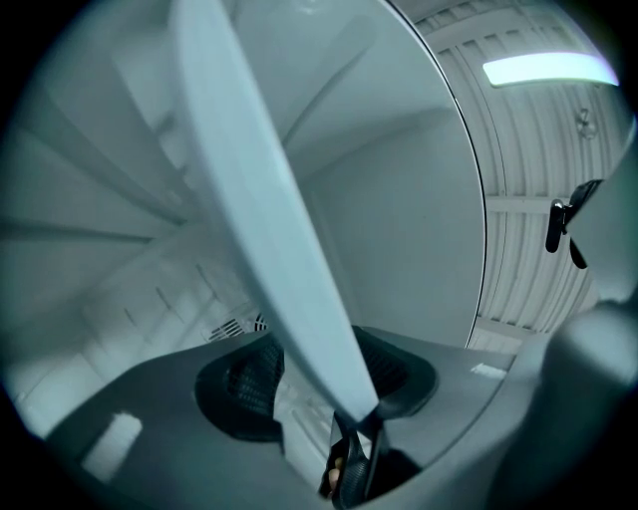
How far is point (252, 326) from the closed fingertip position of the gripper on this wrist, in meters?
0.134

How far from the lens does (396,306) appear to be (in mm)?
191

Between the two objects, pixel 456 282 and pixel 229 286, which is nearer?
pixel 456 282

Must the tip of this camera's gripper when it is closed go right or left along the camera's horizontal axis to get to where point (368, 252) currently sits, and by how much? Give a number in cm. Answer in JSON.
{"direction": "right", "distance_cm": 5.5}

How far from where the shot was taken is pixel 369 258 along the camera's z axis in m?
0.186

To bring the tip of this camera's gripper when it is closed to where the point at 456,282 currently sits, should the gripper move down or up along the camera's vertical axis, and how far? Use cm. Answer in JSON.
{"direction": "up", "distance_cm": 2.5}

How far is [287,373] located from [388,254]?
25.2cm

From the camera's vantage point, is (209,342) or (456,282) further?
(209,342)

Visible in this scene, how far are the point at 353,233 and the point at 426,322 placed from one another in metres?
0.152

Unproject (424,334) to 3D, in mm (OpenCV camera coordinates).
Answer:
(149, 113, 171)

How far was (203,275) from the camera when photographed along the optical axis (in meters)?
0.154

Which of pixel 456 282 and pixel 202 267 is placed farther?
pixel 202 267

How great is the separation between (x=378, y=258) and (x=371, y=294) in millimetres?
69

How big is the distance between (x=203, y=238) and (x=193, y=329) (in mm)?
117

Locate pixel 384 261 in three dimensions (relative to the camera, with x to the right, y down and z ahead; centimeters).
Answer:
(7.9, 0.9, 17.2)

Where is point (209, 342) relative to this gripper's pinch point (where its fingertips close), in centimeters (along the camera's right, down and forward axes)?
(-15.2, 6.4, 4.7)

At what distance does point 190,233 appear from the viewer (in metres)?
0.144

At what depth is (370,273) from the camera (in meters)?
0.197

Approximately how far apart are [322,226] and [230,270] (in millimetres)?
138

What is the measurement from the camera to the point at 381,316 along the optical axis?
22.3cm

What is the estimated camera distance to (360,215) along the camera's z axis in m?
0.164

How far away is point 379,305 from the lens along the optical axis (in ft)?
0.705

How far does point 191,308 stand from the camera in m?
0.147

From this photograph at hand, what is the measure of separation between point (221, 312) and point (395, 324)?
25.0cm

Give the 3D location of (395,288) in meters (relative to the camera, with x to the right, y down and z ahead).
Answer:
(0.099, 0.044, 0.178)
